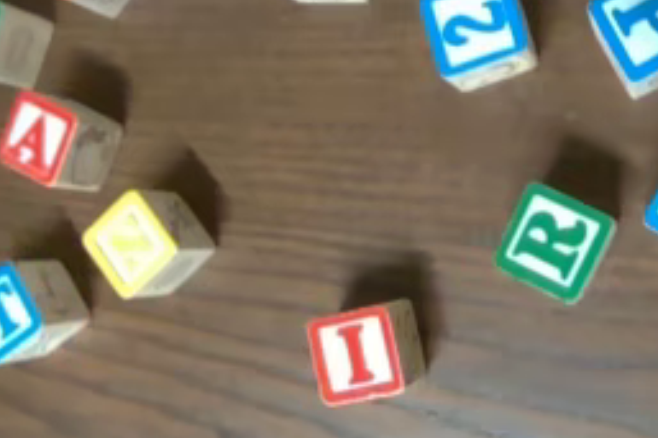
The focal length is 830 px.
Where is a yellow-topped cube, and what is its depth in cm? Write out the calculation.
Location: (149, 244)
Edges: (107, 275), (190, 211)
Apparent size = √((190 - 107)² + (275 - 211)²) = 105 px
Physical size ≈ 3.9 cm
Distance = focal length · physical size / apparent size = 830 · 3.9 / 105 = 30.8 cm
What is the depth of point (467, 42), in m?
0.269
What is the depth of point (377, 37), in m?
0.308
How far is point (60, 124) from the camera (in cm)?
31.1
